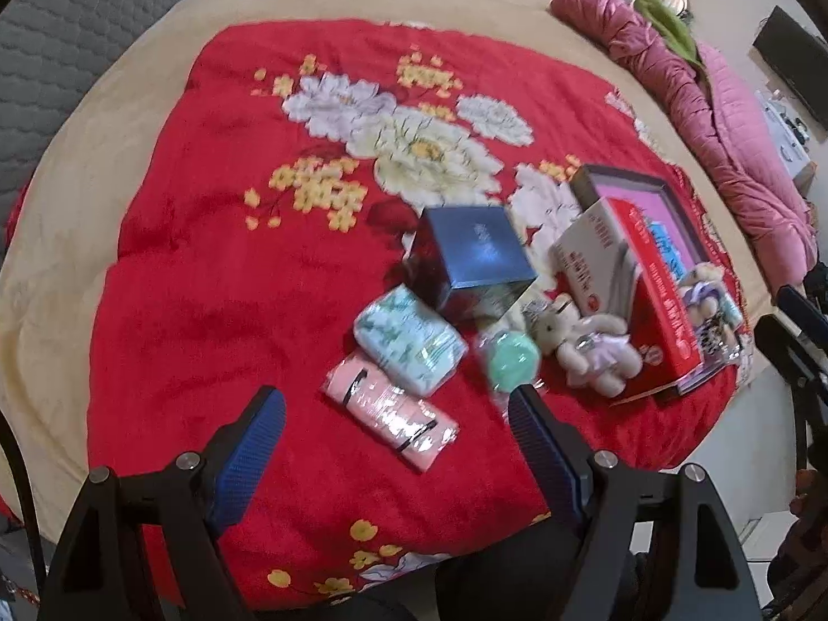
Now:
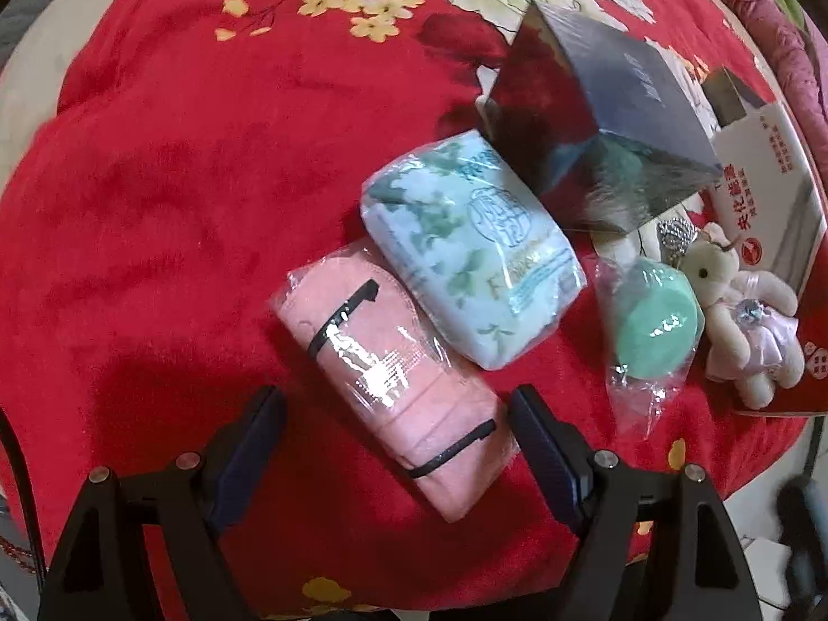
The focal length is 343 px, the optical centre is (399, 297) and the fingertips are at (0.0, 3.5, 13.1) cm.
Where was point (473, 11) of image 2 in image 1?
[397, 195]
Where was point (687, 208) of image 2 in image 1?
[543, 290]
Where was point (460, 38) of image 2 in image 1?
[390, 218]
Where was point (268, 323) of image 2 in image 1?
[320, 395]
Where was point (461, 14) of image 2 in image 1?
[390, 199]
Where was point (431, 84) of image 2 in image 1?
[377, 254]
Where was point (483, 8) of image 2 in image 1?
[403, 189]
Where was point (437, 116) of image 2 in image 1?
[383, 275]
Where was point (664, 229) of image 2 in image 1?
[524, 308]
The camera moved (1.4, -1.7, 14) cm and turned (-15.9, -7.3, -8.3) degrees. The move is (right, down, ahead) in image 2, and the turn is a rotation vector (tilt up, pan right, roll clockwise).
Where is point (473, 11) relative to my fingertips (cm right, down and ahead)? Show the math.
Match in image 1: (397, 195)
Lens distortion: too large to triangulate
Estimated depth ≈ 14.6 cm
Right of the camera ≈ 4.3 cm
Down from the camera ≈ -16.8 cm
Offset = (right, down, depth) − fingertips = (4.3, -16.8, 14.6) − (0.0, 3.5, 13.1) = (4.3, -20.3, 1.5) cm
Between the fingers? no
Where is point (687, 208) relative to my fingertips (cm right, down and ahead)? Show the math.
Match in image 1: (543, 290)
Lens distortion: too large to triangulate
Estimated depth ≈ 14.4 cm
Right of the camera ≈ 16.9 cm
Down from the camera ≈ -5.2 cm
Offset = (right, down, depth) − fingertips = (16.9, -5.2, 14.4) − (0.0, 3.5, 13.1) = (16.9, -8.7, 1.3) cm
Between the fingers? no
